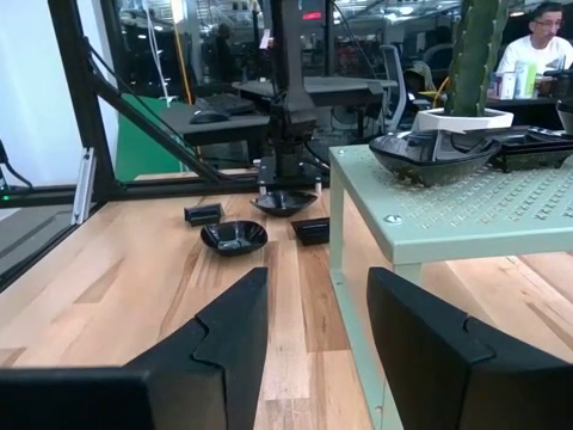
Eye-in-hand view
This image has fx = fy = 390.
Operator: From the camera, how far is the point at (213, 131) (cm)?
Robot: ~111.2 centimeters
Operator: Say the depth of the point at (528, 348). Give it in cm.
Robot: ~6.3 centimeters
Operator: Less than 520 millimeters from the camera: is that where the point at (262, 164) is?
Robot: no
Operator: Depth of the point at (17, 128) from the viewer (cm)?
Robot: ~266.9 centimeters
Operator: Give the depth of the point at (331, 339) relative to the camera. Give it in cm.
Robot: ~35.1 centimeters
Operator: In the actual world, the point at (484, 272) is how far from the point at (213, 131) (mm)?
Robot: ~854 millimeters
